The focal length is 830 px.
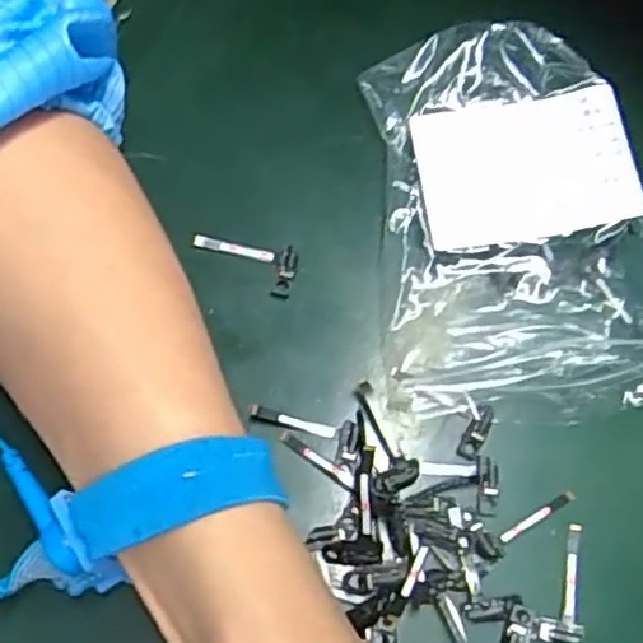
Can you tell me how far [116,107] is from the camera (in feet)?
0.874

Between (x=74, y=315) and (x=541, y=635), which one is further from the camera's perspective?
(x=541, y=635)

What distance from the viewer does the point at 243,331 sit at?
10.98 inches

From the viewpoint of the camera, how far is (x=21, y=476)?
0.227 metres

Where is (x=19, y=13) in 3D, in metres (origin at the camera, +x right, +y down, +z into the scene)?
(-0.084, -0.086, 0.233)

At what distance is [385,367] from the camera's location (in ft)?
0.903

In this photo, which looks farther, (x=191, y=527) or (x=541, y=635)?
(x=541, y=635)

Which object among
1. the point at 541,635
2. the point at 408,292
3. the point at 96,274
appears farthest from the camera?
the point at 408,292

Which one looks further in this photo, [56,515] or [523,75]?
[523,75]

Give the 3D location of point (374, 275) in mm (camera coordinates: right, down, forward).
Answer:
(18, -16, 286)

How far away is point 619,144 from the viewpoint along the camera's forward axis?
0.927 ft

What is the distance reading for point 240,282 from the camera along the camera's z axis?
28.6 centimetres

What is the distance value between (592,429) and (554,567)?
0.045 metres

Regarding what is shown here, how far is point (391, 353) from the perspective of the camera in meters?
0.276

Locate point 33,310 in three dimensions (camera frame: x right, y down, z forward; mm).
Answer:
(-74, -3, 213)

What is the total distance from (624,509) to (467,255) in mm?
95

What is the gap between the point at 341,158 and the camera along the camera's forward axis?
30.0 cm

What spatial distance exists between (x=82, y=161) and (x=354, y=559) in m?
0.140

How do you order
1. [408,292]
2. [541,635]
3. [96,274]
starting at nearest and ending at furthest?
[96,274] < [541,635] < [408,292]

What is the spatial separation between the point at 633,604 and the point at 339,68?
0.209 m

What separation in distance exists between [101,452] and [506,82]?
0.623 feet

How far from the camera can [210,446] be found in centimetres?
19.9
